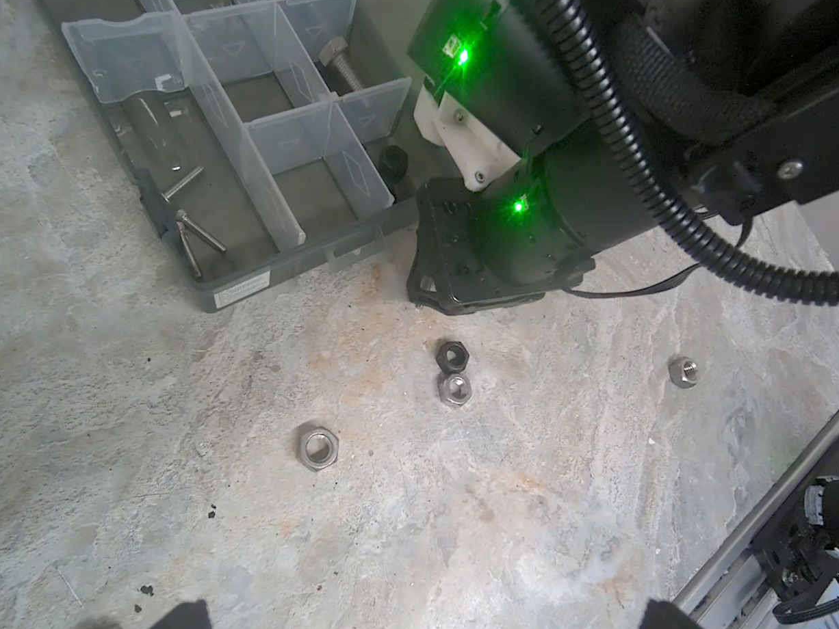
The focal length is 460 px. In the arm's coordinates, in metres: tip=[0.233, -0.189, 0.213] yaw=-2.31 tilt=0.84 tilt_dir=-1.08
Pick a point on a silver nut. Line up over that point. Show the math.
Silver nut: at (454, 388)
Going straight down, the gripper lands at: (302, 558)
Gap right in the image ≈ 0.100 m
Gap up in the image ≈ 0.106 m
Image right, in the arm's axes = (cos(yaw), sin(yaw)) = (cos(-2.31), sin(-2.31)) = (-0.674, -0.739)
Image up, in the arm's axes = (-sin(yaw), cos(yaw)) = (0.739, -0.674)
Move = gap right · image right + gap up · image up = 0.100 · (-0.674, -0.739) + 0.106 · (0.739, -0.674) = (0.011, -0.145) m
New position = tip + move = (0.233, -0.189) + (0.011, -0.145) = (0.244, -0.334) m
Length of the move = √(0.011² + (-0.145)²) = 0.145 m
Lined up already (within 0.02 m)? 0.145 ≥ 0.02, so no
